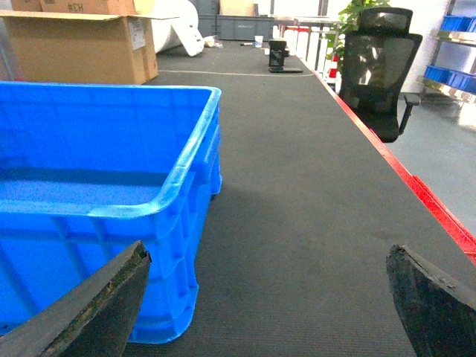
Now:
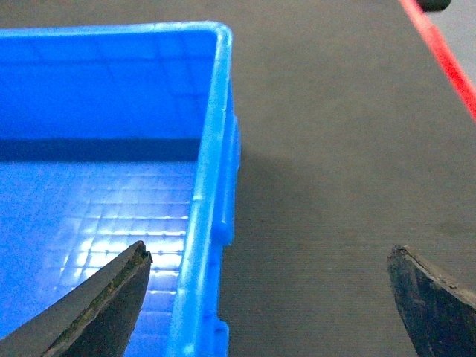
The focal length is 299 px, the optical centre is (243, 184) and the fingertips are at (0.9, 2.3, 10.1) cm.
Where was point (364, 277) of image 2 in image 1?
[313, 262]
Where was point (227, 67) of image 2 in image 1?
[214, 107]
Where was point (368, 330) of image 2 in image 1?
[315, 296]
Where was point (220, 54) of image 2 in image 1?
[211, 100]
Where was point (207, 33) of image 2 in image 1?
[205, 91]
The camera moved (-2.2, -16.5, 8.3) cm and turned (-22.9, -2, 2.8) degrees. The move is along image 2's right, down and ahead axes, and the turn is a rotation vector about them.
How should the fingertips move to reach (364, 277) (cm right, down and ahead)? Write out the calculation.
Same point in image 1: (313, 262)
Lens distortion: small
With the camera's turn undone = (313, 262) rotated by (22.9, 2, -2.8) degrees = (323, 137)
Disparity in y = 137 - 277 = -140 px
Pixels from centre = 137 - 184 = -47 px
Depth = (focal length * move down - pixels from centre * move ahead) / disparity = (299 * (-16.5) - (-47) * 8.3) / (-140) = (-4933.5 - (-390.1)) / (-140) = -4543.4 / (-140) = 32.5 cm
Right of the camera = (x - centre x) * depth / focal length = (364 - 243) * 32.5 / 299 = 13.2 cm
Down from the camera = (y - centre y) * depth / focal length = (277 - 184) * 32.5 / 299 = 10.1 cm
From the fingertips = (right, down, depth) - fingertips = (13.2, 10.1, 32.5) - (0.9, 2.3, 10.1) = (12.3, 7.8, 22.4) cm
Would closing now pinch that exact spot? no
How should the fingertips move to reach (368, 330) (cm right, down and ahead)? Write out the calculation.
Same point in image 1: (315, 296)
Lens distortion: small
With the camera's turn undone = (315, 296) rotated by (22.9, 2, -2.8) degrees = (324, 168)
Disparity in y = 168 - 330 = -162 px
Pixels from centre = 168 - 184 = -16 px
Depth = (focal length * move down - pixels from centre * move ahead) / disparity = (299 * (-16.5) - (-16) * 8.3) / (-162) = (-4933.5 - (-132.8)) / (-162) = -4800.7 / (-162) = 29.6 cm
Right of the camera ~ 12.5 cm
Down from the camera ~ 14.6 cm
From the fingertips = (right, down, depth) - fingertips = (12.5, 14.6, 29.6) - (0.9, 2.3, 10.1) = (11.6, 12.3, 19.5) cm
Would closing now pinch that exact spot? no
